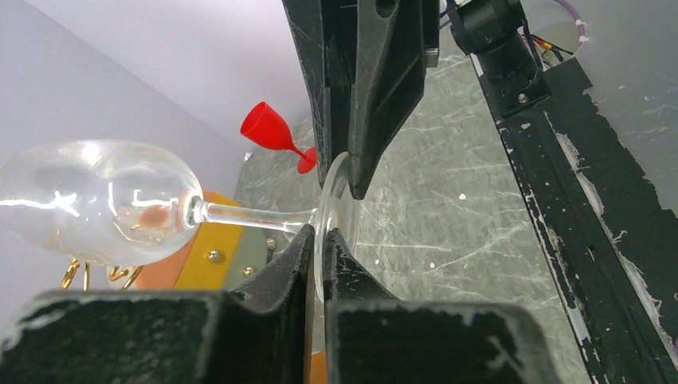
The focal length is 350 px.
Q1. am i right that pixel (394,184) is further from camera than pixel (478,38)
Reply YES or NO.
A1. YES

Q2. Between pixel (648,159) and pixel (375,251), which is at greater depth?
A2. pixel (375,251)

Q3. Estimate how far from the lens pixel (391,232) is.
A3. 21.4 inches

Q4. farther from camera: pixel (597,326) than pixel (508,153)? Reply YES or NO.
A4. NO

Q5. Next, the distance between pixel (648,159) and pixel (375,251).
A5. 13.7 inches

